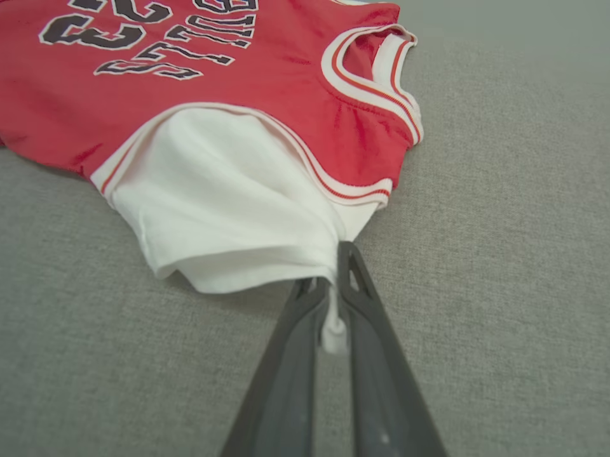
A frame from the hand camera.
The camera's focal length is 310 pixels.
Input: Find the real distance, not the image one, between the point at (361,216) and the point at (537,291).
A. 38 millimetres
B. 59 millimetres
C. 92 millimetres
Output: C. 92 millimetres
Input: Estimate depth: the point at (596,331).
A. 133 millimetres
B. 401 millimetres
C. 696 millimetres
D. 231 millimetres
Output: A. 133 millimetres
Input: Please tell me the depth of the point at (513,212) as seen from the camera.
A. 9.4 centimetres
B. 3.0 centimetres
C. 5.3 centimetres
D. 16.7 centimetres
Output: D. 16.7 centimetres
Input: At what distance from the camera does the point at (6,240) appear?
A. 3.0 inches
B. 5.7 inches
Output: B. 5.7 inches
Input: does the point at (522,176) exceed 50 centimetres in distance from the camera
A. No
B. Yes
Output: A. No
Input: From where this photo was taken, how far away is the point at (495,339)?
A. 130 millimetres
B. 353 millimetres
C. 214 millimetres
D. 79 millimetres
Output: A. 130 millimetres
